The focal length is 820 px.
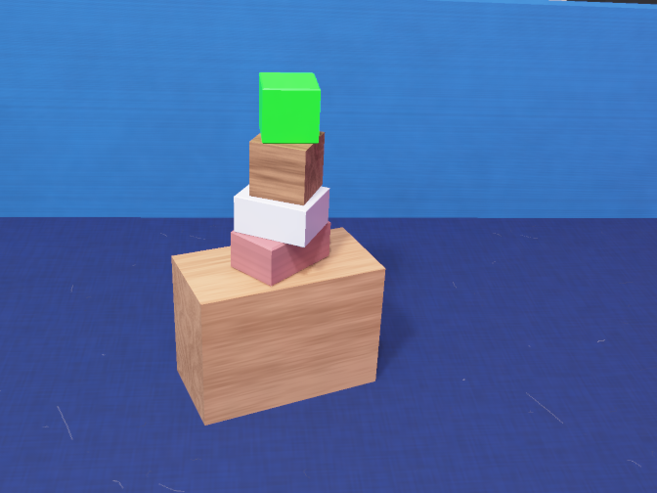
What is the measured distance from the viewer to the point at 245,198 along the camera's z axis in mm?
467

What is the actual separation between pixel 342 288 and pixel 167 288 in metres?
0.19

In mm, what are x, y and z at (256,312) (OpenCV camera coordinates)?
(-41, 38, 474)

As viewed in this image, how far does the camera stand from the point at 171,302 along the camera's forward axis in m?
0.62

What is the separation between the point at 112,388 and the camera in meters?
0.52

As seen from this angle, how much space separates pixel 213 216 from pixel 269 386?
0.905ft

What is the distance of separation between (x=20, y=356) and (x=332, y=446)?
0.22 metres

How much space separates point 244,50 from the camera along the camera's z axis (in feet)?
2.22

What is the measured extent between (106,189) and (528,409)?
16.19 inches

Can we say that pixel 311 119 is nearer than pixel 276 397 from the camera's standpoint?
Yes

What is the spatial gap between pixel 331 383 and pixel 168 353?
11.6 cm

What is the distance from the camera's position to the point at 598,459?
48.3 cm

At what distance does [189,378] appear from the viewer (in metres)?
0.51

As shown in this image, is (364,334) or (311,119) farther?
(364,334)

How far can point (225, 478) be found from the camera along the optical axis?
45.7 cm

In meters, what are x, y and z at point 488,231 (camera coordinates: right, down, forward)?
(0.147, -0.014, 0.747)

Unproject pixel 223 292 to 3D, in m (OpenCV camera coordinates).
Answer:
(-0.060, 0.026, 0.468)

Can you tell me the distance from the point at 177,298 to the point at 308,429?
113 millimetres

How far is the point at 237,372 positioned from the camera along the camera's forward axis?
0.49 m

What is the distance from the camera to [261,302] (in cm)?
47.2
